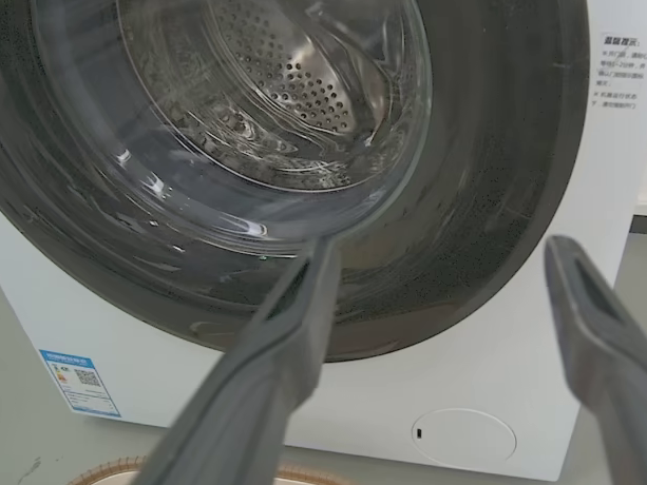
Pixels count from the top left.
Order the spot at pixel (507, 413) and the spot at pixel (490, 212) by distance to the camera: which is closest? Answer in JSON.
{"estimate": "spot at pixel (490, 212)"}
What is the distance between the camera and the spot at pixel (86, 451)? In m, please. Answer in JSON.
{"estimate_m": 0.734}
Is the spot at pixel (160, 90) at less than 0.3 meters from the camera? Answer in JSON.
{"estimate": false}
